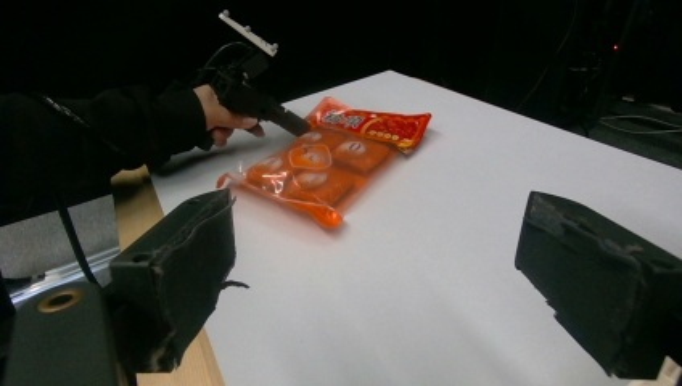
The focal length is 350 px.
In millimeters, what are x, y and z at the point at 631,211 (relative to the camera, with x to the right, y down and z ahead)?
(286, 18, 339)

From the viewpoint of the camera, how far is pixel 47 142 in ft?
1.161

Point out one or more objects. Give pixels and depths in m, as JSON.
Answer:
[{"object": "bag", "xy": [322, 164], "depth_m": 0.430}]

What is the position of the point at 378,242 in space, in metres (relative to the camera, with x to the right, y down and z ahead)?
(0.038, 0.046, 0.335)

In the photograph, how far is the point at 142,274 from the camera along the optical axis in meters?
0.061

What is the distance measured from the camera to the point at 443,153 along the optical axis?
452 mm

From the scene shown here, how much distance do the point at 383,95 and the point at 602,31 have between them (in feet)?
5.429

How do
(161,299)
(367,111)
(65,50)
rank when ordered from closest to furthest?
(161,299), (367,111), (65,50)

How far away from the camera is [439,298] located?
28.0 centimetres

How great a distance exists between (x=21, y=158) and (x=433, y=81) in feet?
5.080

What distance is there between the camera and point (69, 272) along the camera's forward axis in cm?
122.4

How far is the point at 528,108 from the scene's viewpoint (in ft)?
4.998

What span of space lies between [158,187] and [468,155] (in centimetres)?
39.9

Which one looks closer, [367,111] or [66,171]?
[66,171]

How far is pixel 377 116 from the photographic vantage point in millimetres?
511

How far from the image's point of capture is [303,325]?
10.67 inches

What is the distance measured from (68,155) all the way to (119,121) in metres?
0.062

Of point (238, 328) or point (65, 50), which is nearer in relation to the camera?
point (238, 328)
